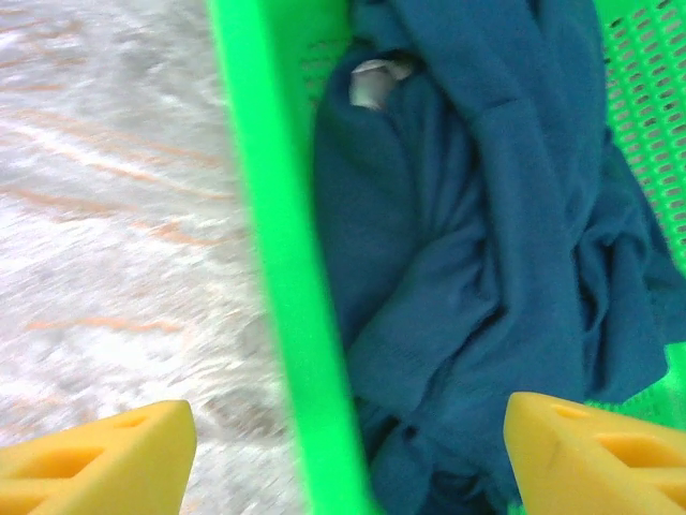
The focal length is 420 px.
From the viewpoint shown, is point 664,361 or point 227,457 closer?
point 227,457

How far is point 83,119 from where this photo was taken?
204 millimetres

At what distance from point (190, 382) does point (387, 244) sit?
0.112 meters

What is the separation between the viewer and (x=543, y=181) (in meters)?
0.173

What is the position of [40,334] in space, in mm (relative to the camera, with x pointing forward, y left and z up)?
(184, 136, -34)

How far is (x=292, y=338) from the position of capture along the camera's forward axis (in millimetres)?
113

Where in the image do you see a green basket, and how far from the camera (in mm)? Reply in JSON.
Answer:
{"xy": [272, 214], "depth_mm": 117}

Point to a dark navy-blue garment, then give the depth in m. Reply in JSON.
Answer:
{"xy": [482, 236], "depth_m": 0.165}

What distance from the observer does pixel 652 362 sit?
0.220m

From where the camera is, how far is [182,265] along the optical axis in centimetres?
20.3

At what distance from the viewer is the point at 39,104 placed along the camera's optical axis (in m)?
0.201

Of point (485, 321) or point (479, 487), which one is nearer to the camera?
point (485, 321)

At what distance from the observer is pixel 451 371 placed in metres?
0.167

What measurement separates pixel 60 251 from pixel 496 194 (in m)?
0.194

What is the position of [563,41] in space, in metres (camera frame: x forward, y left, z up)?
(0.186, -0.098, 0.097)

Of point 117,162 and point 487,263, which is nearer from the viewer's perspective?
point 487,263

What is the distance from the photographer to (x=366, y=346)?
0.169m

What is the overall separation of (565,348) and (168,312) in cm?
18.3

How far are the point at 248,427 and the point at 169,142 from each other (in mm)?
146
